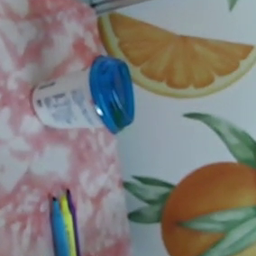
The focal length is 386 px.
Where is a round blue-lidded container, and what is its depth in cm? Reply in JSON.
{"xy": [86, 96], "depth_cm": 43.9}
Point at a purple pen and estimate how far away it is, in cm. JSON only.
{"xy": [76, 223], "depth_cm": 49.5}
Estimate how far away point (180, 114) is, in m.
0.758
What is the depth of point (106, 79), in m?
0.446
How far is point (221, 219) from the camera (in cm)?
70.5
